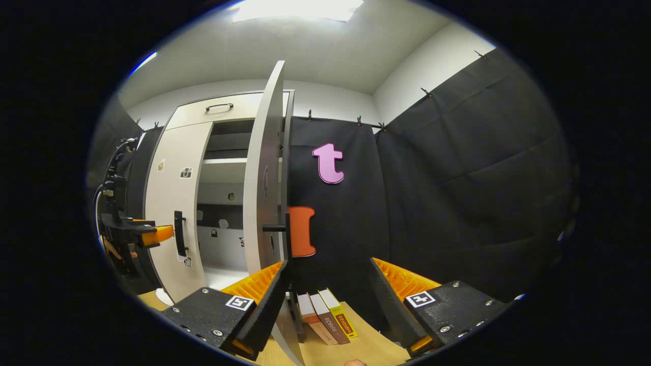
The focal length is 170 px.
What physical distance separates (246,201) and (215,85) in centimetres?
271.6

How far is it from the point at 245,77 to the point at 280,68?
2423 millimetres

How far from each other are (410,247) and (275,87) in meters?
1.020

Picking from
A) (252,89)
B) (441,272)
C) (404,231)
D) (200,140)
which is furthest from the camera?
(252,89)

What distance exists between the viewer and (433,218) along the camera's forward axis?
70.9cm

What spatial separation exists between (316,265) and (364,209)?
485mm

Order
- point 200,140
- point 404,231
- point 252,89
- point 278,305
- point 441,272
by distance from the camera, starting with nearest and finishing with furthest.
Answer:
point 278,305 → point 200,140 → point 441,272 → point 404,231 → point 252,89

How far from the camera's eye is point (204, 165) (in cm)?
41.1

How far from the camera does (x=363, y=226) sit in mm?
964

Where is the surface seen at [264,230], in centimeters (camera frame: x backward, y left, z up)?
(-17.9, 7.4, -5.8)

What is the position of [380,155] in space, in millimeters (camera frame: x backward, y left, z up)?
(-1216, -423, 278)

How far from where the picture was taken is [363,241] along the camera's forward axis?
3.059 ft

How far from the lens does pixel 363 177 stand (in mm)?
1070

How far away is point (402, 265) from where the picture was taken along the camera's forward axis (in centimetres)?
82.1

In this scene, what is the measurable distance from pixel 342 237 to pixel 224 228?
0.651 m

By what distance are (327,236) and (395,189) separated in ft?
1.821

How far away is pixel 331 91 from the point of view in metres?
2.095

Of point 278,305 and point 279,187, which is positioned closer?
point 278,305

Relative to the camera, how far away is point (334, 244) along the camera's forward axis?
2.941ft

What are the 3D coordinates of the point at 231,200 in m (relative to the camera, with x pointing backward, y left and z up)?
(-0.699, 0.462, -0.075)

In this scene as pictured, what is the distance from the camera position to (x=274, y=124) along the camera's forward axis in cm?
28.9

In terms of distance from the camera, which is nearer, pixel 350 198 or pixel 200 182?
pixel 200 182

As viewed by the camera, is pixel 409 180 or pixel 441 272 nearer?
pixel 441 272
